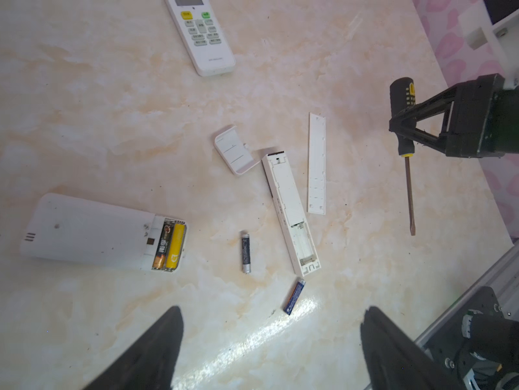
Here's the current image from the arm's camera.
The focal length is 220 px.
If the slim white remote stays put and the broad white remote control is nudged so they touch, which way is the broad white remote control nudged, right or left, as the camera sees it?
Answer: Right.
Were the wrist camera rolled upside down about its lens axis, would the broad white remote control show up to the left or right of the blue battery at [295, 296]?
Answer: Right.
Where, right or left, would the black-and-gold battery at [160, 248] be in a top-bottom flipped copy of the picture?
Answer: Left.
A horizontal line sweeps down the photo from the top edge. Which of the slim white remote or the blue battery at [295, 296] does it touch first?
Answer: The slim white remote.
